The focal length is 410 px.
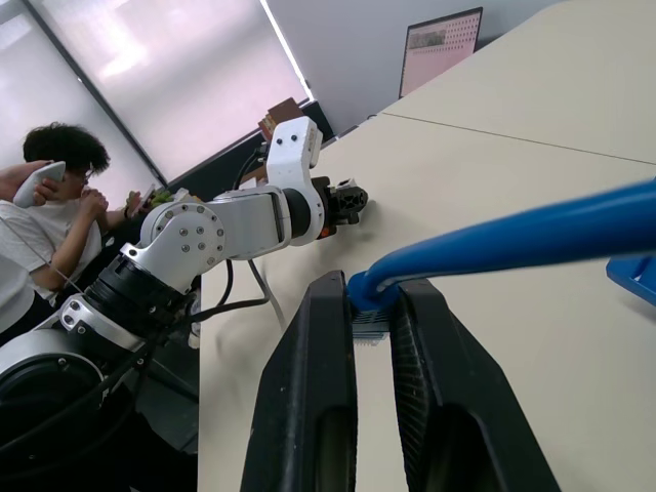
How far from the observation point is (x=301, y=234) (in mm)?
383

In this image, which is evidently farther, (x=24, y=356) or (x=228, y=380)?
(x=228, y=380)

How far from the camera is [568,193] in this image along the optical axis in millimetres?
305

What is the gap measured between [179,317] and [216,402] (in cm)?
7.2

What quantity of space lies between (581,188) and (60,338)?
1.259ft

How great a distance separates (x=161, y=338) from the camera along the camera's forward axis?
30.6 cm

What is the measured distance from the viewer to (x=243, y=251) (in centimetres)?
32.8

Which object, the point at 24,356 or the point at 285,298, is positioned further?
the point at 285,298

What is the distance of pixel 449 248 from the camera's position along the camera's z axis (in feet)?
0.19

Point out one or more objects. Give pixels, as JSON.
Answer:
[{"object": "person", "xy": [50, 196]}]

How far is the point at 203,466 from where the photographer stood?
267mm

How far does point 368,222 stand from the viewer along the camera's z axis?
42.5cm

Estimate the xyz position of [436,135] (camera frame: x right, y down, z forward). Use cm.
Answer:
(14.1, -14.3, 51.4)

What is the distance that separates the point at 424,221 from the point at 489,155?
4.26 inches

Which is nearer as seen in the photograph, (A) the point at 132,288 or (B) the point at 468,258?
(B) the point at 468,258

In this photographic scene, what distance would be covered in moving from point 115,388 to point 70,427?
37mm

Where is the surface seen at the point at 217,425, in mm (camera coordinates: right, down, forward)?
(-78, 128, 290)

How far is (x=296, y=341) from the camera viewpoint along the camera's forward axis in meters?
0.07
